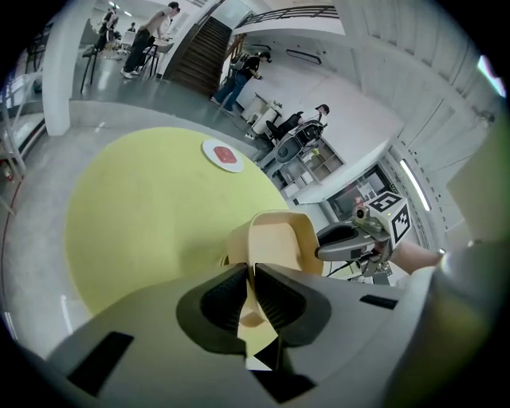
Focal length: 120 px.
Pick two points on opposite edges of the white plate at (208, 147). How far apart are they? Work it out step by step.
Actual span ≈ 15.3 cm
Edge pixels: (203, 142), (243, 168)
Span in the image = √((243 - 203)² + (168 - 142)²) = 48 px
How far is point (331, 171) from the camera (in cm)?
191.7
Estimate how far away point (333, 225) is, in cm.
22.4
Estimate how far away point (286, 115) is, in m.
2.436
